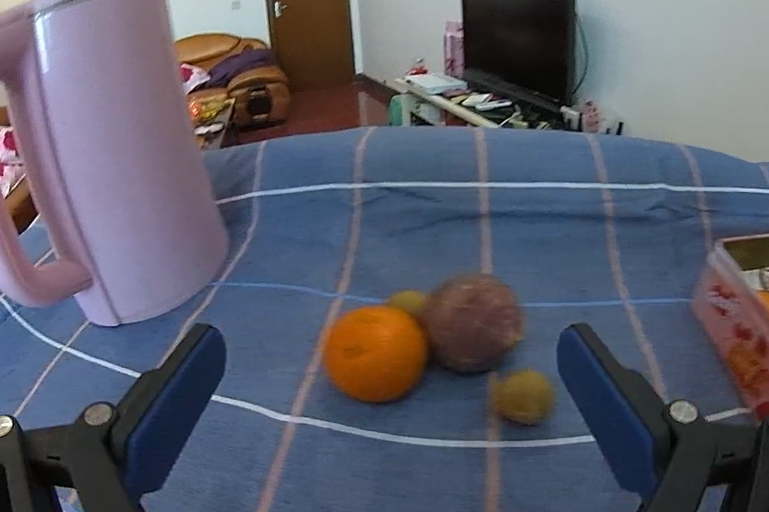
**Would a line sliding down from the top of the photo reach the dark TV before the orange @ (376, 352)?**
Yes.

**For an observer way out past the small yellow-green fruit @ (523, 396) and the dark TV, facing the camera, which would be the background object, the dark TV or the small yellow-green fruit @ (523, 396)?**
The small yellow-green fruit.

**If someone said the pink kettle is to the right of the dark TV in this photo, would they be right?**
No.

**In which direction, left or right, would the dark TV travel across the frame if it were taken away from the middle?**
Right.

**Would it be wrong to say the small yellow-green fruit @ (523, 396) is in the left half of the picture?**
Yes.

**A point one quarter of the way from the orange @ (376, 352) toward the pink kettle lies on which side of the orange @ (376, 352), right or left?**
Left.

